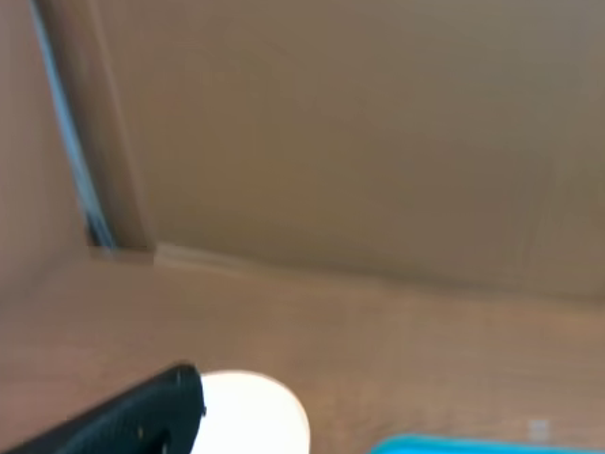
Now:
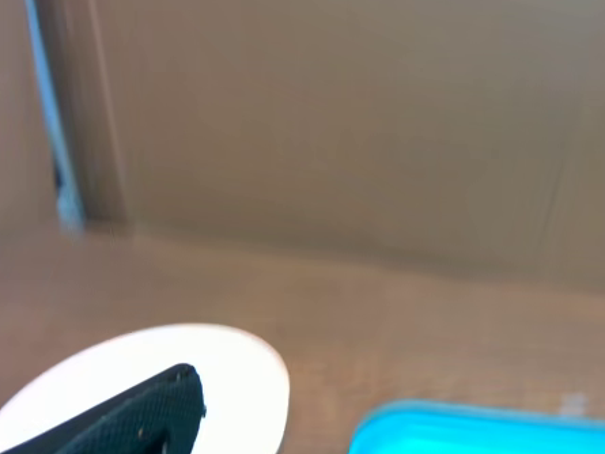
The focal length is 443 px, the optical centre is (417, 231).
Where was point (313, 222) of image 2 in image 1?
[318, 248]
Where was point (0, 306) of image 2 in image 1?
[59, 347]
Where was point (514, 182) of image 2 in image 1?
[498, 217]
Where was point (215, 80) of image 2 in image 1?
[225, 128]
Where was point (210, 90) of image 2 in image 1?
[220, 136]
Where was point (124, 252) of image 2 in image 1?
[152, 283]
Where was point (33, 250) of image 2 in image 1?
[73, 284]
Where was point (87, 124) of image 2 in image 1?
[109, 163]
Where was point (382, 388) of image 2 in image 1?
[381, 420]
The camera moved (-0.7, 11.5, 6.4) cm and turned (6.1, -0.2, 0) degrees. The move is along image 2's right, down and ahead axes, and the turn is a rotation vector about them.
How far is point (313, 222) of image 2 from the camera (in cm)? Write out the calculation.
Same point in image 1: (318, 248)
Lens distortion: small
With the camera's turn undone = (318, 248) rotated by (-6.1, 0.2, 0) degrees = (319, 296)
Shift in y = 296 - 222 = 74 px
Pixels from centre = 296 - 231 = 65 px
Depth = (focal length · move down - pixels from centre · move ahead) / shift = (443 · 11.5 - 65 · 6.4) / 74 = (5094.5 - 416) / 74 = 4678.5 / 74 = 63.2 cm
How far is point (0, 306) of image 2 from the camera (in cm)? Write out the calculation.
Same point in image 1: (59, 347)
Lens distortion: small
With the camera's turn undone = (59, 347) rotated by (-6.1, 0.2, 0) degrees = (49, 399)
Shift in y = 399 - 306 = 93 px
Pixels from centre = 399 - 231 = 168 px
Depth = (focal length · move down - pixels from centre · move ahead) / shift = (443 · 11.5 - 168 · 6.4) / 93 = (5094.5 - 1075.2) / 93 = 4019.3 / 93 = 43.2 cm
